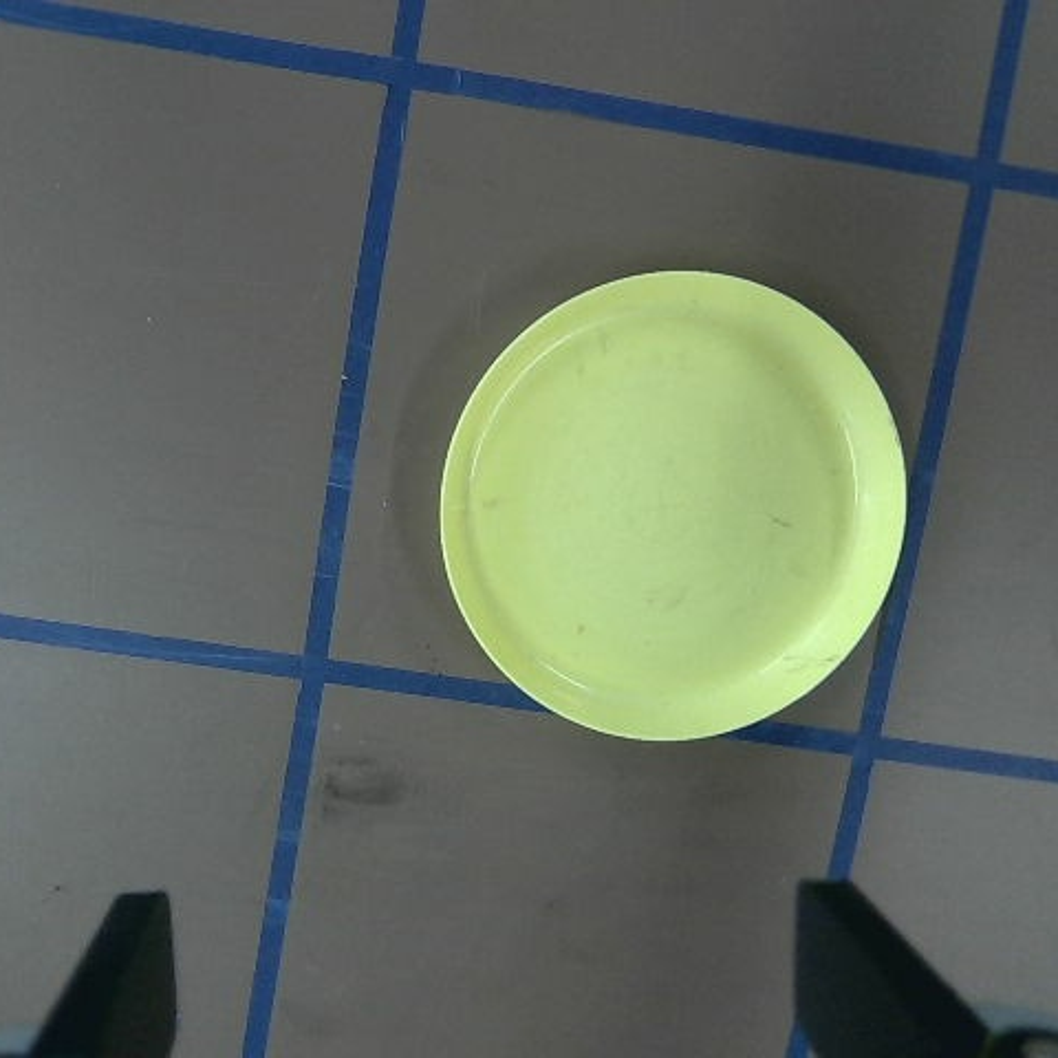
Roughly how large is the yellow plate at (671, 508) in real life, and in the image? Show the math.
Real size ≈ 18.6 cm
Opposite edges: (673, 274), (673, 739)
Size in pixels = 739 − 274 = 465 px
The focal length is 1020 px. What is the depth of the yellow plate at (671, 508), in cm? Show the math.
Depth = focal length × real size / size in pixels = 1020 × 18.6 / 465 = 40.8 cm
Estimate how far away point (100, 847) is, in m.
0.431
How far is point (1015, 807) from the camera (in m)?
0.442
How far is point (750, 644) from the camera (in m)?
0.424
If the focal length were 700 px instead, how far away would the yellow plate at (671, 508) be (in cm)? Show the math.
Depth = focal length × real size / size in pixels = 700 × 18.6 / 465 = 28.0 cm
